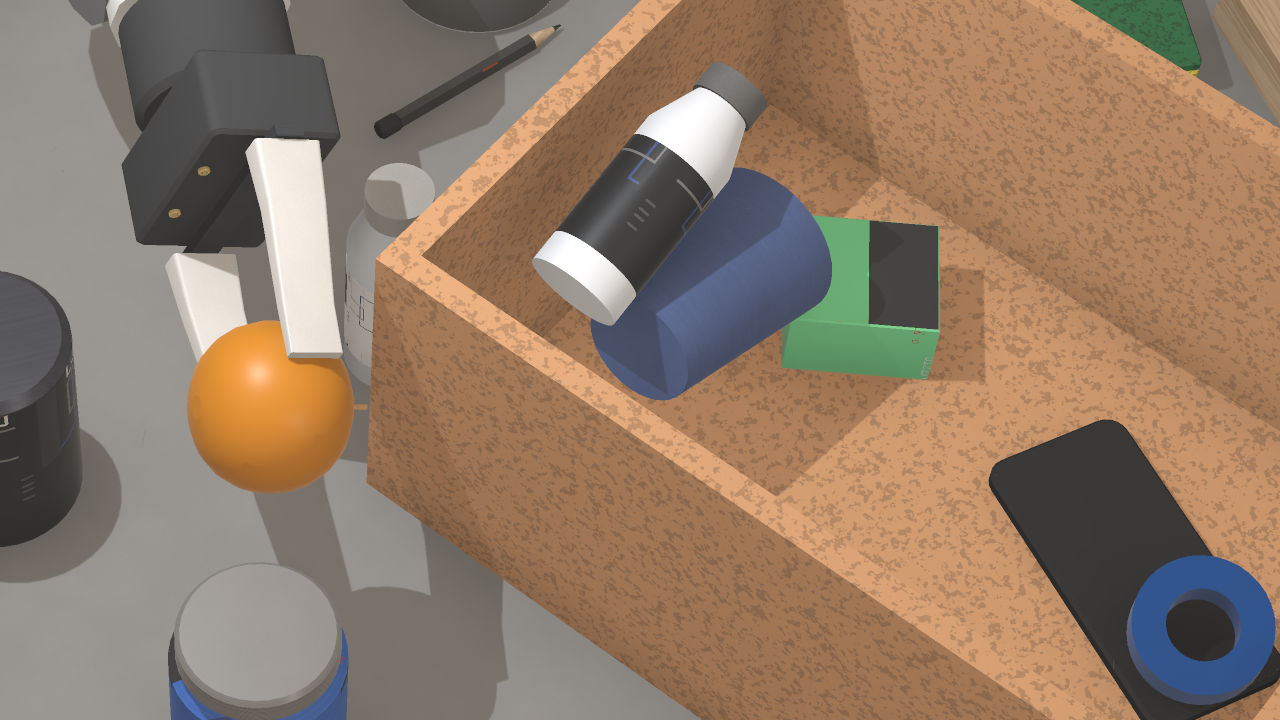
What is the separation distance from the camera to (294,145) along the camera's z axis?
4.590 ft

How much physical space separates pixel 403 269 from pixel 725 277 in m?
0.160

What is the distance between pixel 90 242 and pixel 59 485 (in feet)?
0.505

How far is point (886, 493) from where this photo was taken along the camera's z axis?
1.586 meters

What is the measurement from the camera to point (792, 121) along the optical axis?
1.700 meters

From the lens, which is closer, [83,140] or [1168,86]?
[1168,86]

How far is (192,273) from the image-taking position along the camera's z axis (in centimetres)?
146.2

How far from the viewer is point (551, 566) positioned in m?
1.511

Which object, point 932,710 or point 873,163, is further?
point 873,163

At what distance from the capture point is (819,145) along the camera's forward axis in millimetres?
1693

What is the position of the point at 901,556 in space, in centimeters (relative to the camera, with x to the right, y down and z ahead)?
(11.5, 8.6, 156.9)

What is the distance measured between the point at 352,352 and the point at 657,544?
21.5 cm

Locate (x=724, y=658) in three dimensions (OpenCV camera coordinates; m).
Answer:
(0.035, 0.123, 1.469)

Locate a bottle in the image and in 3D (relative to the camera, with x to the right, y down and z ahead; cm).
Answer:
[650,195], at (0.4, -6.8, 148.2)

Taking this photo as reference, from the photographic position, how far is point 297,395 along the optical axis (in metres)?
1.369

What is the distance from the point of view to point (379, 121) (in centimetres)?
167.2

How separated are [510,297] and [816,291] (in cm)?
13.4

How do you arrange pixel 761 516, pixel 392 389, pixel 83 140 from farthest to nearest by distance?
pixel 83 140 > pixel 392 389 > pixel 761 516

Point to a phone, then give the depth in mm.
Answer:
[1112, 550], 1570 mm
